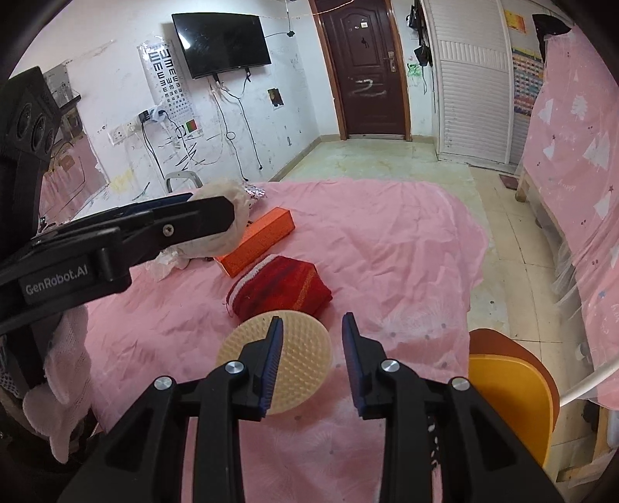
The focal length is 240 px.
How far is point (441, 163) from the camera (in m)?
1.87
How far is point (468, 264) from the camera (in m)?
0.21
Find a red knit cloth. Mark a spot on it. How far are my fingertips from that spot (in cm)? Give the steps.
Where the fingertips would meet: at (312, 329), depth ≈ 12.9 cm
Red knit cloth: at (283, 288), depth ≈ 15.6 cm
Ahead = object depth − fingertip depth = 15.6 − 12.9 = 2.7 cm
Right of the fingertips ≈ -1.9 cm
Down from the fingertips ≈ -2.0 cm
Straight-line distance = √(ahead² + right² + down²) = √(2.7² + (-1.9)² + (-2.0)²) = 3.9 cm
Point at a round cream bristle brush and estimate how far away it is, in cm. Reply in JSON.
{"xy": [301, 348], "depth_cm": 12.1}
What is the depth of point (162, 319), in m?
0.20
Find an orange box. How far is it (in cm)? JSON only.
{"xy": [255, 242], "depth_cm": 22.9}
